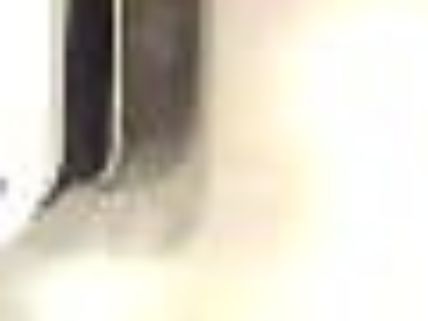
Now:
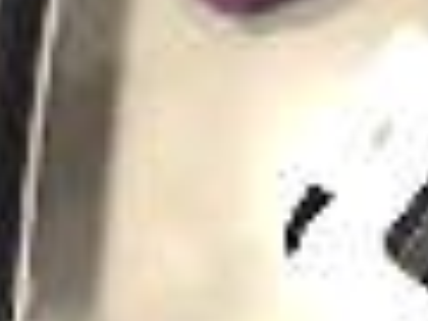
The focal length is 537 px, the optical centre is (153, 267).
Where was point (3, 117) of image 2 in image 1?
out of view
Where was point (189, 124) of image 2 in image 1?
out of view
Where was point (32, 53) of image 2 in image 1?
out of view
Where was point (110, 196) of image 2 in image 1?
[205, 20]
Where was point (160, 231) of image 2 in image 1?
[266, 46]
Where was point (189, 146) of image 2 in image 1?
out of view
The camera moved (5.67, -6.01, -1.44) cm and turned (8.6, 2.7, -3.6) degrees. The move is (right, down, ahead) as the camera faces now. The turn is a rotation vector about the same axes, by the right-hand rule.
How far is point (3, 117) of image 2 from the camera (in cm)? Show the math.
Same point in image 1: out of view, so can't triangulate
Depth ≈ 34.3 cm
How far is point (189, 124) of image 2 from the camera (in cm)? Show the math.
Same point in image 1: out of view, so can't triangulate
Depth ≈ 33.9 cm
